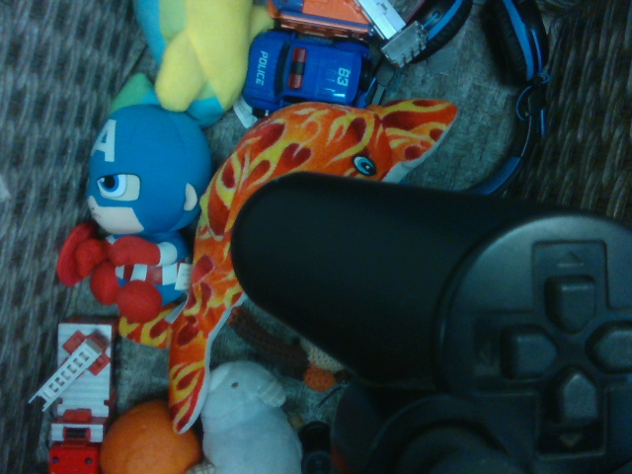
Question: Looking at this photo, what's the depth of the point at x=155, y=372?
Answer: The depth is 0.422 m.

